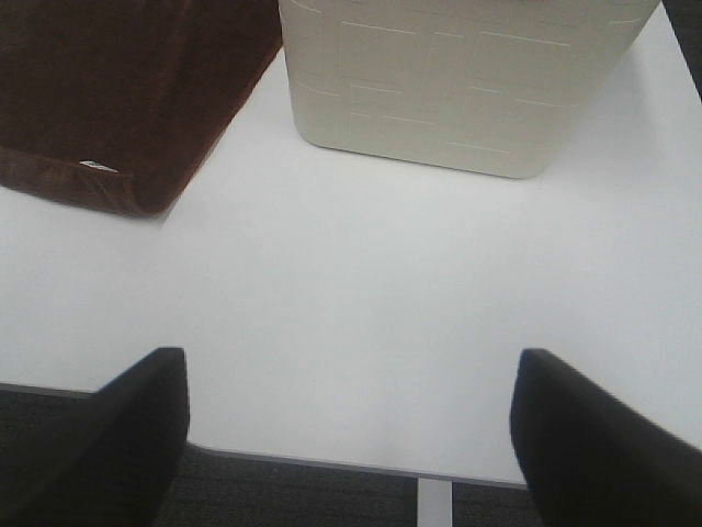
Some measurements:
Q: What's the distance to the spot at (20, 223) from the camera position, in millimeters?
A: 383 millimeters
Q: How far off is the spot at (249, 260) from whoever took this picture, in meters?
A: 0.369 meters
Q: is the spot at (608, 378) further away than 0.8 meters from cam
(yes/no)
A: no
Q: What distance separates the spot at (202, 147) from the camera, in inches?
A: 16.6 inches
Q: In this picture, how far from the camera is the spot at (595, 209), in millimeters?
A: 407 millimeters
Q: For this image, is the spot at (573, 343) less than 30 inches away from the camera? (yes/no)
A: yes
